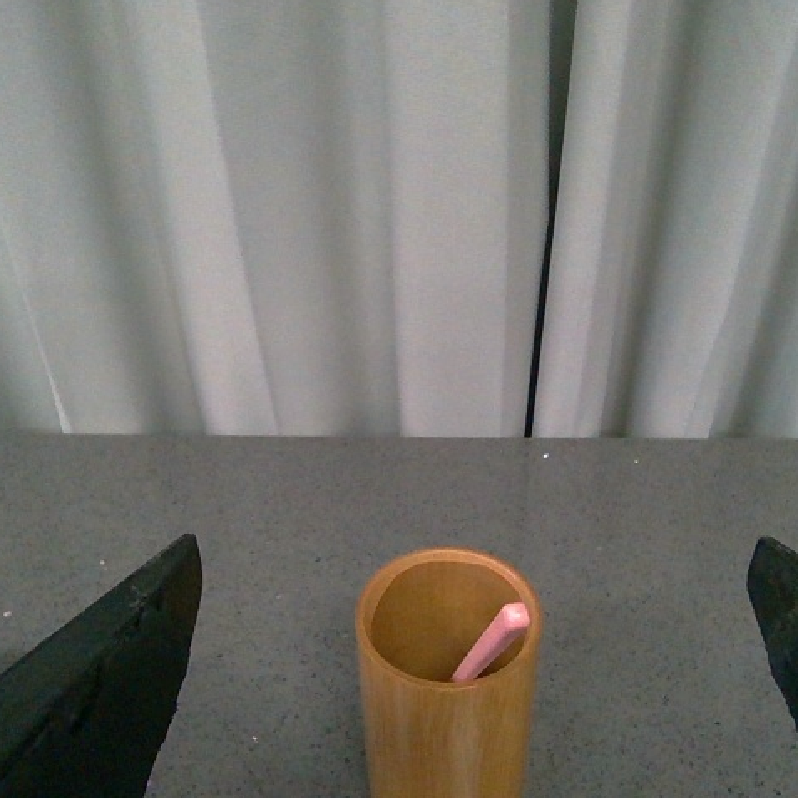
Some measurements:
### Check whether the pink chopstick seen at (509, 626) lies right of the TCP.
yes

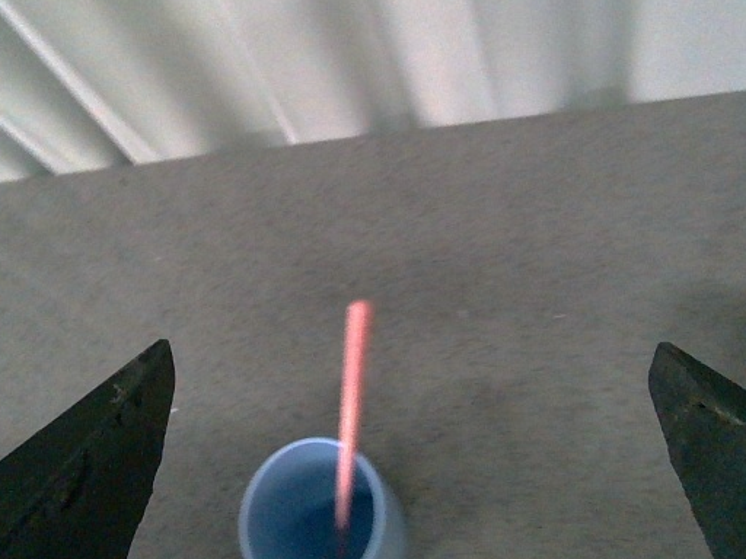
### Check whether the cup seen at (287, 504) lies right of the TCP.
no

